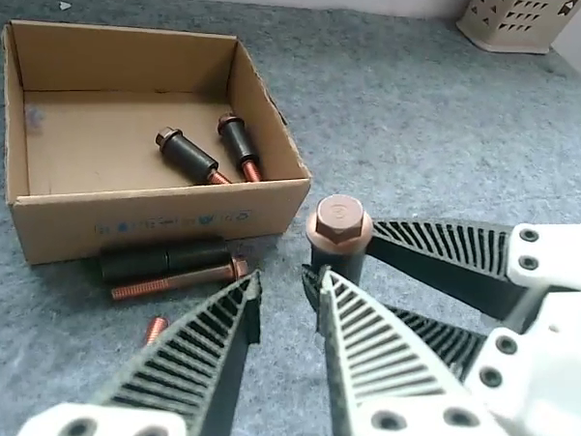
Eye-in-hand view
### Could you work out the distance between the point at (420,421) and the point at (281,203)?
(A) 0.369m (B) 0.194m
(B) 0.194m

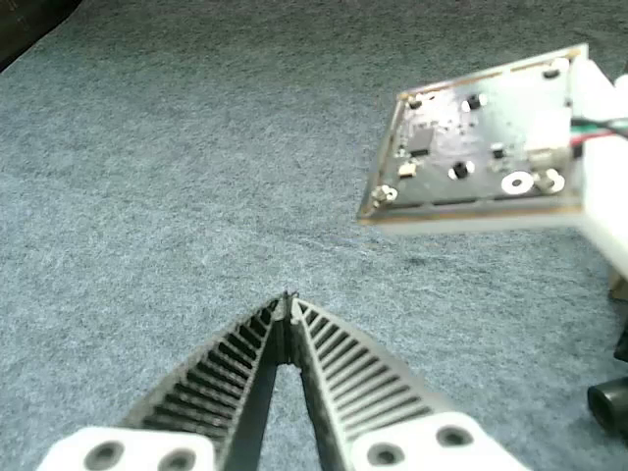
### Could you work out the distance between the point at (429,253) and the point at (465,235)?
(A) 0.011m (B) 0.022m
(B) 0.022m

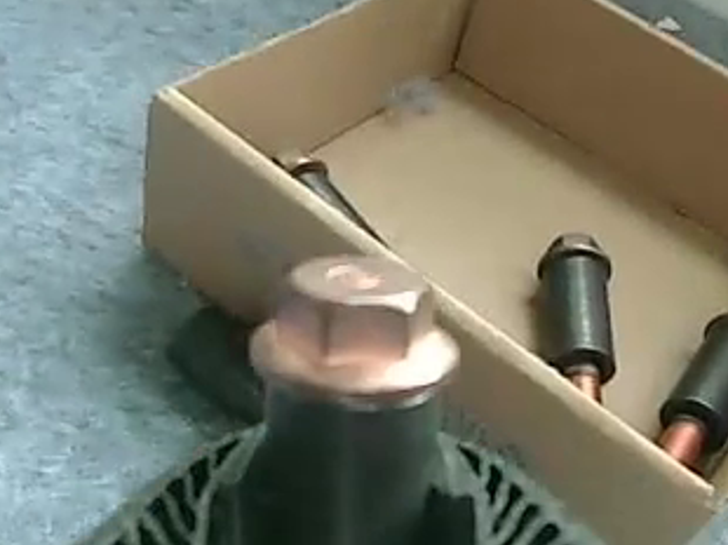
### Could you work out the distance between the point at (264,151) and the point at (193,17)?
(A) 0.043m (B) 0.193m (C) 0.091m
(C) 0.091m

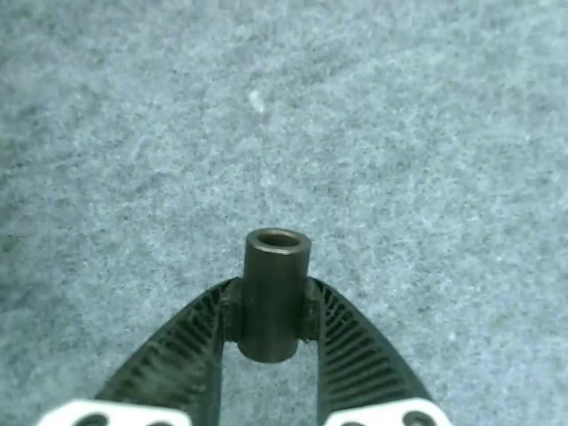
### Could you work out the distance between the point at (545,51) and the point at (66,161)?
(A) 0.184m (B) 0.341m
(A) 0.184m

